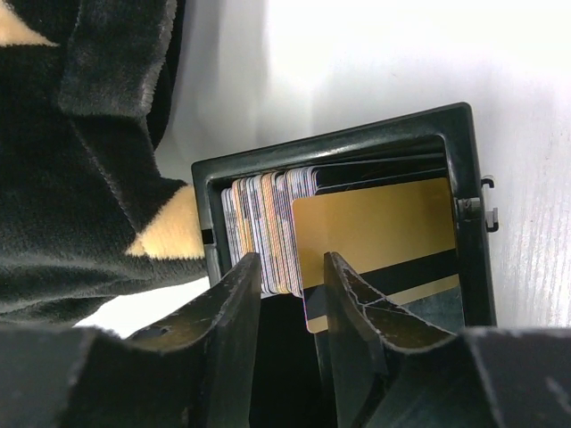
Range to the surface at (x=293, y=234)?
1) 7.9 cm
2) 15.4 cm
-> 2
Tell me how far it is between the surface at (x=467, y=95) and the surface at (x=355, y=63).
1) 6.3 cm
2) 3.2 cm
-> 1
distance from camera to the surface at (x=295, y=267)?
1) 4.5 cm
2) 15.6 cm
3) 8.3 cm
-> 2
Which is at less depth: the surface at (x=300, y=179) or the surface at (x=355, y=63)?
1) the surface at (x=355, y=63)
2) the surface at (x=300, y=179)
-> 2
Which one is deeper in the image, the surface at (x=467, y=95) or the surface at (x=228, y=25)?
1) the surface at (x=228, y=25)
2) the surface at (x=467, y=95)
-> 1
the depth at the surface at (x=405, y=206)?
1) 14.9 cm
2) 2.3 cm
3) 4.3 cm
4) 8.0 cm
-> 1
